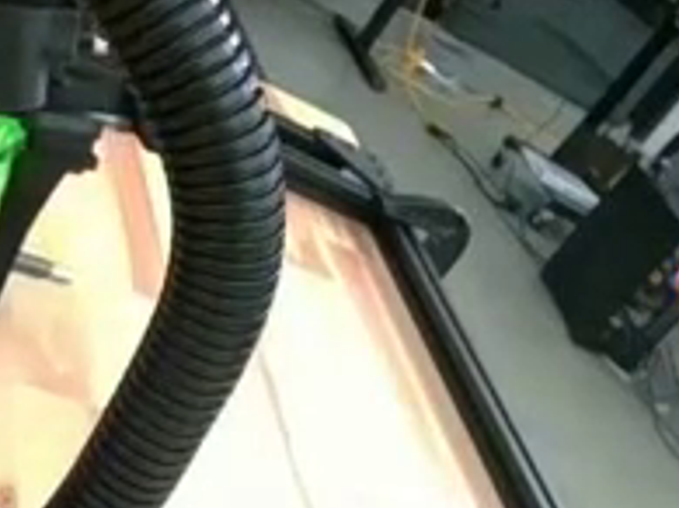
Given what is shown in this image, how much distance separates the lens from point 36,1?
1.092 ft

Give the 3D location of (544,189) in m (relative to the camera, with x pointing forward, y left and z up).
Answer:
(4.320, -0.723, 0.221)

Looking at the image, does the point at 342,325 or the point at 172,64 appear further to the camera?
the point at 342,325

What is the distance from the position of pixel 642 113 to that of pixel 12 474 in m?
4.24

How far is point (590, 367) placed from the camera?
11.531 ft

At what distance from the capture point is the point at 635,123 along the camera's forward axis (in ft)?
14.47

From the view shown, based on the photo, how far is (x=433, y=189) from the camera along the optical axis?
13.146ft

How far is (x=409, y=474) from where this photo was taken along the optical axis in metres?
0.55

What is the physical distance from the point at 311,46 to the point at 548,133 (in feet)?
3.78

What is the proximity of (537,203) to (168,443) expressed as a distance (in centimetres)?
417.7

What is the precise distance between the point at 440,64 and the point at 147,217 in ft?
15.35

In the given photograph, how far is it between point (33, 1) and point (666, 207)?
11.267 feet

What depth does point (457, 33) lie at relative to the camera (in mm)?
5230

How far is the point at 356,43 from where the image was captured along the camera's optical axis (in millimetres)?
4894

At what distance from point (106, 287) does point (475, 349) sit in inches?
9.92

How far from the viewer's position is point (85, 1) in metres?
0.19

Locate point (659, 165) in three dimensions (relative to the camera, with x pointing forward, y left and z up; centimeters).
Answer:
(374.7, -97.1, 26.2)

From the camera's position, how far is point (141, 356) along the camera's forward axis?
0.731ft

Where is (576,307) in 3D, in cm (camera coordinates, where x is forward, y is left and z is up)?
(369.9, -72.4, -17.8)
